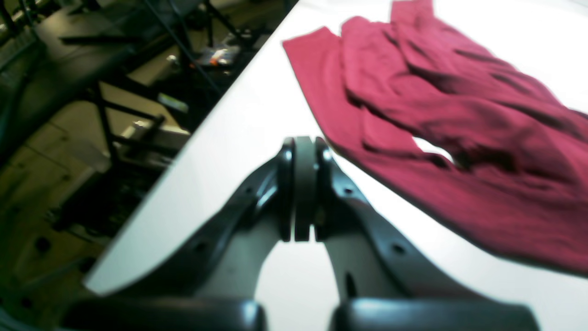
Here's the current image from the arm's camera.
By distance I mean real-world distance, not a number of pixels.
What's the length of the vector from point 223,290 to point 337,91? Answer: 37.2cm
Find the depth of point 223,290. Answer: 6.2cm
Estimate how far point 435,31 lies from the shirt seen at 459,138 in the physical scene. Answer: 25.9cm
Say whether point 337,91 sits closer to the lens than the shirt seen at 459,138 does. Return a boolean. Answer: False
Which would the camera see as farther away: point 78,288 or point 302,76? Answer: Point 78,288
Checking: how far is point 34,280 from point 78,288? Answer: 23.7cm
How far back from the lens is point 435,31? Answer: 43.6cm
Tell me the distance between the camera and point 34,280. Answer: 112.1cm
